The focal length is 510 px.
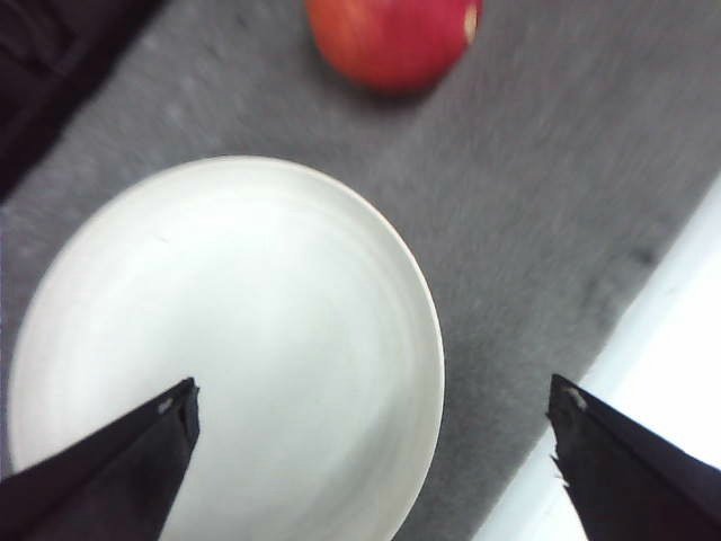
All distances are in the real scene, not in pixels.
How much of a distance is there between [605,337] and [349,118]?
0.546 feet

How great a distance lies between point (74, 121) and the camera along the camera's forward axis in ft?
1.001

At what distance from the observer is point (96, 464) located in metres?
0.085

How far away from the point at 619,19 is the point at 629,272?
0.130 metres

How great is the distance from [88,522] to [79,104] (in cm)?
29.1

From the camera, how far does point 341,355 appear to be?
243mm

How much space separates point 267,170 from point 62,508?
195 millimetres

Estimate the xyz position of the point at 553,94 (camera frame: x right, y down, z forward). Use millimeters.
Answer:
(89, -88, 257)

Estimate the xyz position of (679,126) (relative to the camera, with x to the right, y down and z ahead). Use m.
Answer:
(0.144, -0.067, 0.242)

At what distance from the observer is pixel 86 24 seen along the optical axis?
29.0 centimetres

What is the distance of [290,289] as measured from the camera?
25.5 centimetres

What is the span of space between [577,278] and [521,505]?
0.103 metres

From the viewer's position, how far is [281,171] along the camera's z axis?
24.9 centimetres

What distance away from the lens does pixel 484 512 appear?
0.221 meters

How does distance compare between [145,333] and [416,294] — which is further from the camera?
[145,333]

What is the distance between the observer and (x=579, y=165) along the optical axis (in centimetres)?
24.7

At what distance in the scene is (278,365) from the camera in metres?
0.247

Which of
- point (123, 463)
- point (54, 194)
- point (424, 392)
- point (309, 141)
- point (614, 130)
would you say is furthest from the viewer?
point (54, 194)

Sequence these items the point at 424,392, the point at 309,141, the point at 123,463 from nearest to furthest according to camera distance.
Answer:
the point at 123,463, the point at 424,392, the point at 309,141

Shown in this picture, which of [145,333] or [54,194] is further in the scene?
[54,194]

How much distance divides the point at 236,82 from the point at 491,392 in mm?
217

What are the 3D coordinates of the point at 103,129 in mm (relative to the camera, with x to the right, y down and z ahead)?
(-159, -82, 300)

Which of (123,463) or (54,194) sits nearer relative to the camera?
(123,463)
